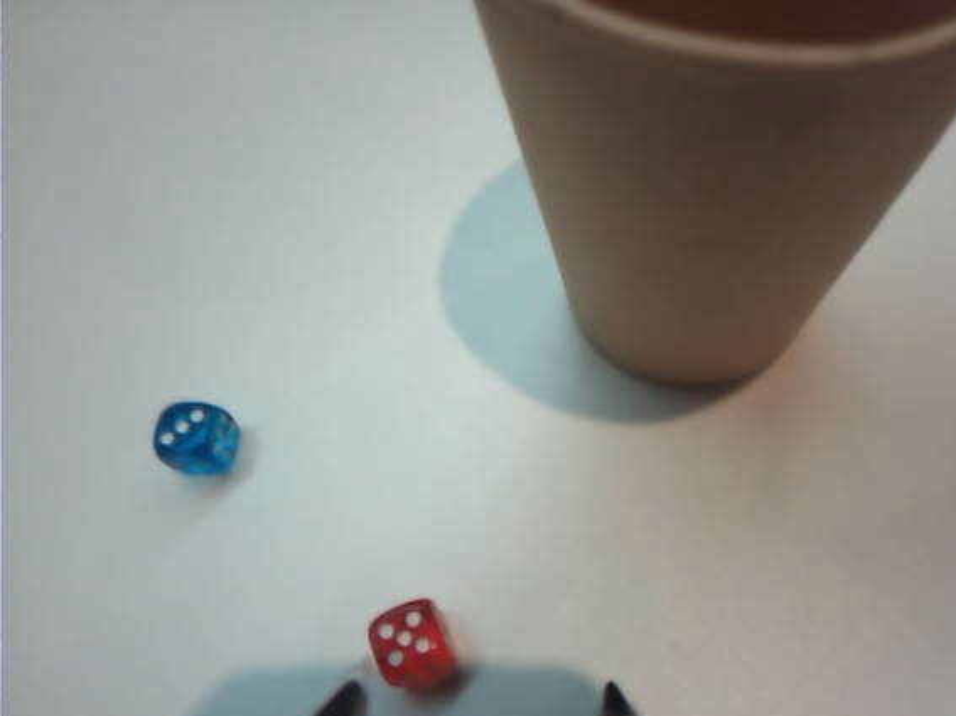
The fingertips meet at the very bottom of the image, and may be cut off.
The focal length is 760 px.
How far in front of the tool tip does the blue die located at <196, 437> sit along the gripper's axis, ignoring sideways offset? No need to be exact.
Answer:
6cm or so.
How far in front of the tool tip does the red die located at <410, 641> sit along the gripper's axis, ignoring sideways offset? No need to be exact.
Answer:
3cm or so.
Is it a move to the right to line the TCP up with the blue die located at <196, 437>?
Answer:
no
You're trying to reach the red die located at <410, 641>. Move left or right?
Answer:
The answer is left.
